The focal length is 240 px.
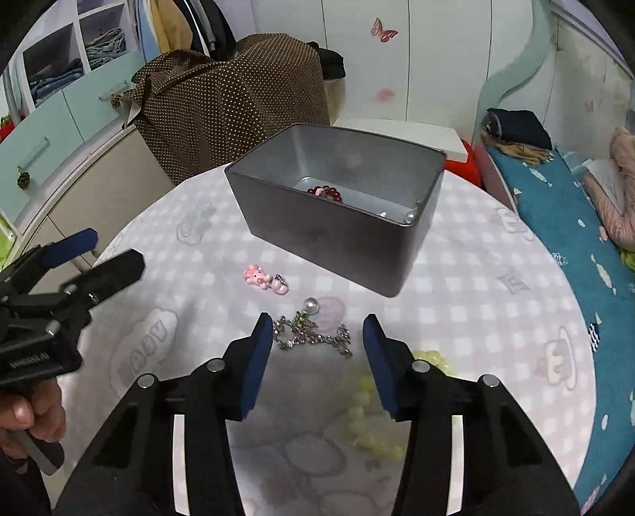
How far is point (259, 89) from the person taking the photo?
0.523 m

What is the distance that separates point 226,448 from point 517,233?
0.876ft

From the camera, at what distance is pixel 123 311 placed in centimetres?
18.2

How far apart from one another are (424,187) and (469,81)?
46.53 inches

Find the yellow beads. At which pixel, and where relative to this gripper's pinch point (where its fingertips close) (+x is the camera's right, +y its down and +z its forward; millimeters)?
[369, 413], offset (29, 52, -12)

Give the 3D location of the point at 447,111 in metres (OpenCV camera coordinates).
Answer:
(0.662, -0.746, 0.954)

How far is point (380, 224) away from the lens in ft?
0.388

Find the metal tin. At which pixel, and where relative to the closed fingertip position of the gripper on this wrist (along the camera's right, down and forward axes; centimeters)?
(317, 222), offset (-0.1, -5.8, 1.8)

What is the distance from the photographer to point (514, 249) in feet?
0.555

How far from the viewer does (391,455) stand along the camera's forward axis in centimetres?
9.9

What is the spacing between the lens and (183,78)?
464 millimetres

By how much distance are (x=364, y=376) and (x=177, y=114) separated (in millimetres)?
803

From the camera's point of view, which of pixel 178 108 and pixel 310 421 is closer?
pixel 310 421

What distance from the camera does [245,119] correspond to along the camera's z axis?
20.80 inches

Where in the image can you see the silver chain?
[314,335]

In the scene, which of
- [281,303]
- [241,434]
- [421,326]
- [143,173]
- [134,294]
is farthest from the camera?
[143,173]

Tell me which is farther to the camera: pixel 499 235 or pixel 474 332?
pixel 499 235

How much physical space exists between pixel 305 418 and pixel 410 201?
0.622ft

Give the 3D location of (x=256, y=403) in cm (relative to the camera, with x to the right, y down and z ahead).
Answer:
(-3.7, 8.9, 12.9)

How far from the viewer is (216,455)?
41mm
